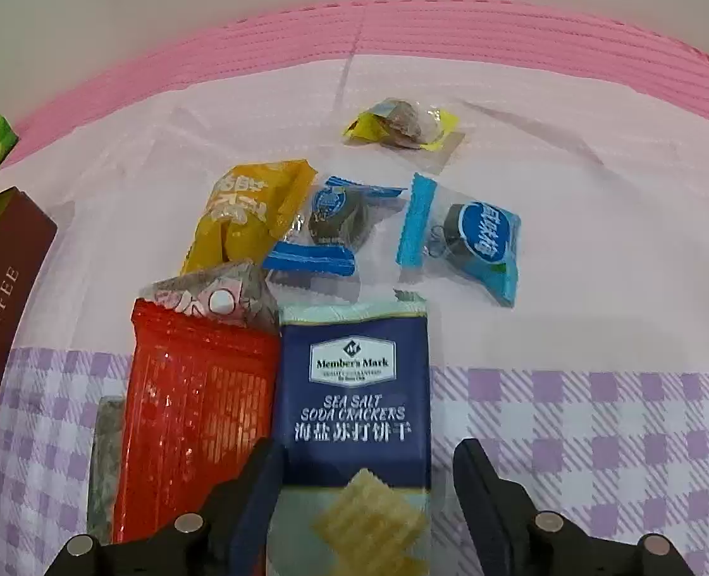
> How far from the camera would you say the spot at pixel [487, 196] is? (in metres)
0.178
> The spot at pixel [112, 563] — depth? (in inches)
2.2
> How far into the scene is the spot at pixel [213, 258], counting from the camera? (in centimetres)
15.4
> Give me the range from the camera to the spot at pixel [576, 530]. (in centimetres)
6.1
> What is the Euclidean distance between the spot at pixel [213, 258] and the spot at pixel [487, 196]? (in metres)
0.128
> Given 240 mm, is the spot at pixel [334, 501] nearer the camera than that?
yes
